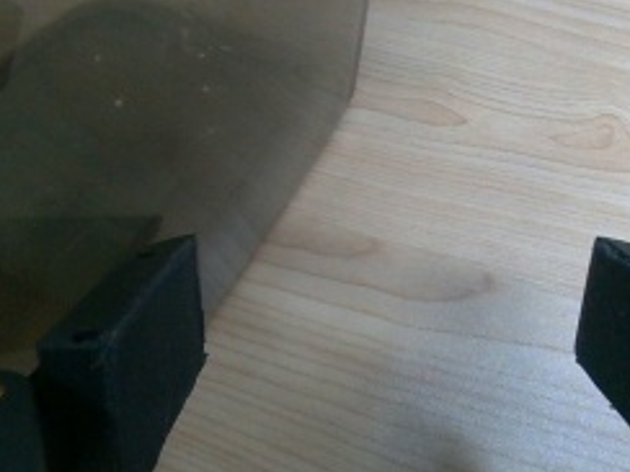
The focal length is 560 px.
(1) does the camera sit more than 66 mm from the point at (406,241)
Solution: yes
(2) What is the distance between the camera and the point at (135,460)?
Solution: 72 mm
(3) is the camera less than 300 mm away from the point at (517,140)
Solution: yes
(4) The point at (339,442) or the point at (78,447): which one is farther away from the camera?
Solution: the point at (339,442)
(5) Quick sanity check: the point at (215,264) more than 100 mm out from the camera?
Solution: yes
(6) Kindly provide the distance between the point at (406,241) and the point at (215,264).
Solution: 54 mm
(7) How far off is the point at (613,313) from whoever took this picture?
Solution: 90 mm
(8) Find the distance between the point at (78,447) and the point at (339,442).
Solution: 75 mm
